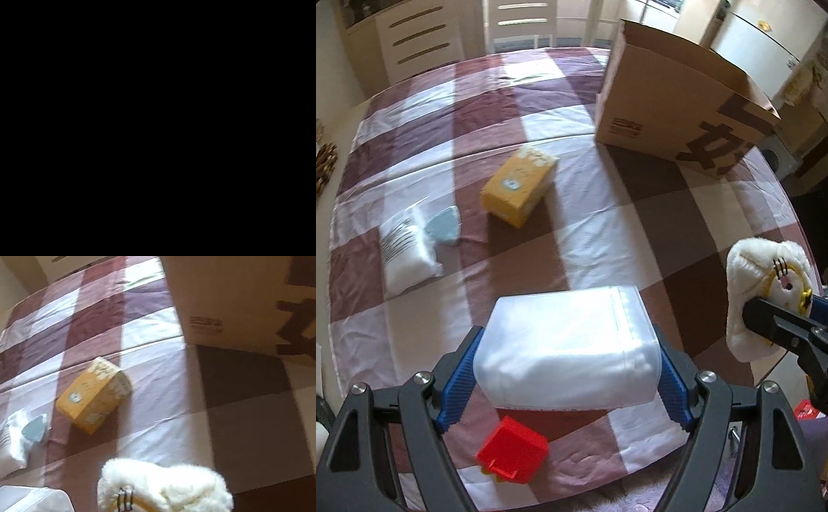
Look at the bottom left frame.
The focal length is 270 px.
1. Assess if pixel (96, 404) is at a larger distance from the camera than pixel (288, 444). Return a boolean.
true
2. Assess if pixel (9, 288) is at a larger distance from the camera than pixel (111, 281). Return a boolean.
true
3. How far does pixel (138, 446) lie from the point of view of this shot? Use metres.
0.293 m
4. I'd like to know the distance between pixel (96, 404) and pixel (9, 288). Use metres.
1.228 m
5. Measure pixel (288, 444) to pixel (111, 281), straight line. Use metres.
0.458 m
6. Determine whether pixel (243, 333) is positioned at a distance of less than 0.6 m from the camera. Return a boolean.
true
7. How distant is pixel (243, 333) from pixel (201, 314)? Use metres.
0.055 m
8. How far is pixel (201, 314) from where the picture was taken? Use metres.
0.307 m
